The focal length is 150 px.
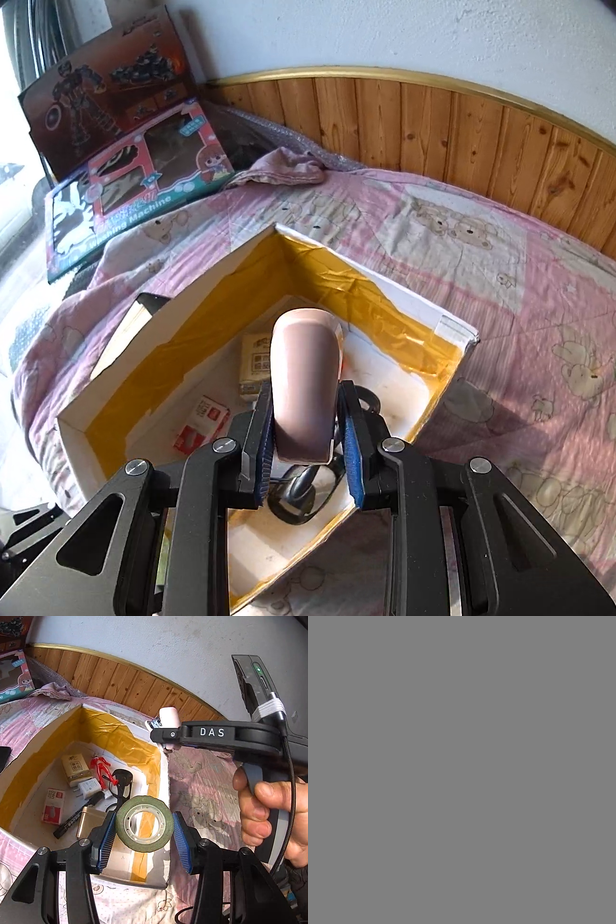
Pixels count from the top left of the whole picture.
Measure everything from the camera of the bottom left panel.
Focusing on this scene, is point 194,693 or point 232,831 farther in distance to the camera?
point 194,693

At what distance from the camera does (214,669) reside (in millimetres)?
551

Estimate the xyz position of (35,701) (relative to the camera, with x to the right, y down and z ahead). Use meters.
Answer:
(-0.433, -0.263, 0.361)

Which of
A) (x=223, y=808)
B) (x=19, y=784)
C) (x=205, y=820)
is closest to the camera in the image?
(x=19, y=784)

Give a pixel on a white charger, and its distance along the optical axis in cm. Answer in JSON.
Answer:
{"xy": [89, 789], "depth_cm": 26.5}

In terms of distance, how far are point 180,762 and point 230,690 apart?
51.8 cm

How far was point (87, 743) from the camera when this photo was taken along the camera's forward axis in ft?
1.16

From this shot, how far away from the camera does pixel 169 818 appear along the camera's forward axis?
0.12 m

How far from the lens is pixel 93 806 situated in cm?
26.6

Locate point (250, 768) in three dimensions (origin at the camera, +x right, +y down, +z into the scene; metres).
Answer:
(0.084, -0.003, 0.107)

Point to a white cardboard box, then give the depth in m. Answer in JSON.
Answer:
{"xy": [164, 782], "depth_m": 0.242}

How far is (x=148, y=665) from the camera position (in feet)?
1.75

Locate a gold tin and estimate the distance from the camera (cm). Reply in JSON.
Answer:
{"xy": [89, 824], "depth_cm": 19.0}

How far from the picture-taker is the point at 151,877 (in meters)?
0.15

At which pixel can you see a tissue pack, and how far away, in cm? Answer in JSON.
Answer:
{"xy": [75, 768], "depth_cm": 27.5}

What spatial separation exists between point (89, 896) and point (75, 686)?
29.43 inches

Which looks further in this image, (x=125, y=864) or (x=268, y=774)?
(x=125, y=864)

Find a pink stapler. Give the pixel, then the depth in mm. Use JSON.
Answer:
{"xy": [169, 718], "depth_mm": 178}

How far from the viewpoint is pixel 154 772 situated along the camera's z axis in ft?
1.03

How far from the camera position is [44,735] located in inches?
7.45

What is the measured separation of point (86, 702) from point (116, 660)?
234 mm

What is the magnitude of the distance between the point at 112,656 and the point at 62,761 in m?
0.52

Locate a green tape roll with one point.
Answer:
(144, 840)
